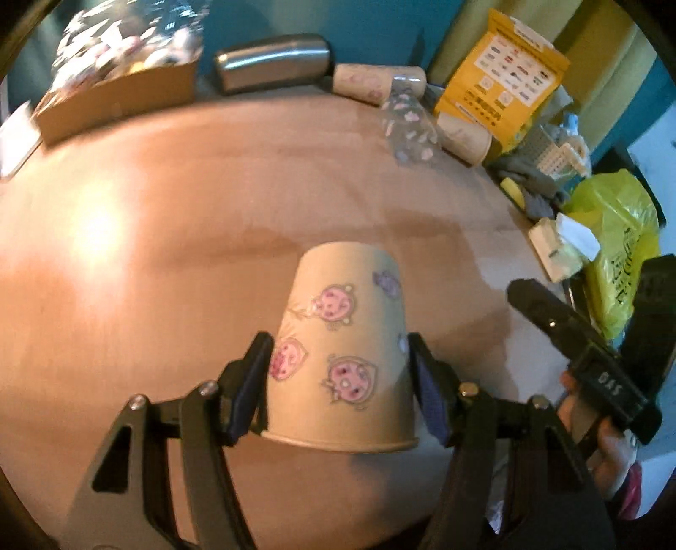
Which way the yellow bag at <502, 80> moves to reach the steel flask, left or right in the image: left.
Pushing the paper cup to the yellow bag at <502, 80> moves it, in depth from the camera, farther
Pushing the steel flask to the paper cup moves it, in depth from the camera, closer
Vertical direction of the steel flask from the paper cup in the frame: up
